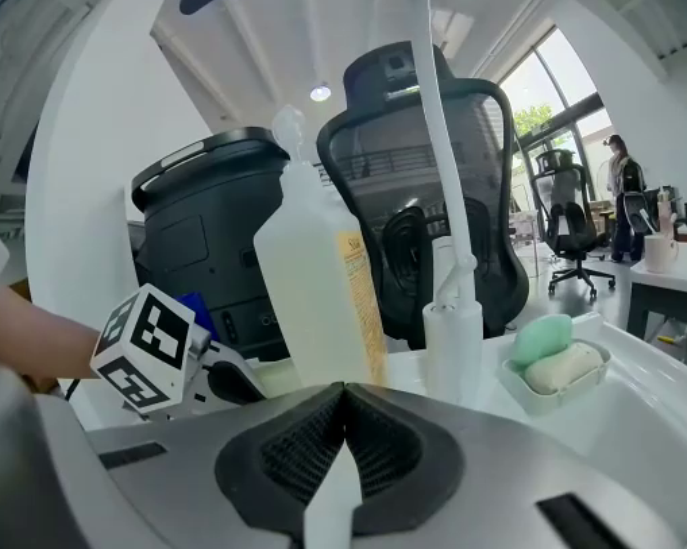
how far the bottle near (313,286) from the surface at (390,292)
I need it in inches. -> roughly 20.2 in
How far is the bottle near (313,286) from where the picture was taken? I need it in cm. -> roughly 14.5 cm
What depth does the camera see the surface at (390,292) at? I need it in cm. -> roughly 62.8 cm
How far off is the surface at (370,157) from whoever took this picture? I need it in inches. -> roughly 19.1 in
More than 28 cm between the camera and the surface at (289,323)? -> no
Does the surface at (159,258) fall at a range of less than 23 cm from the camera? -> no
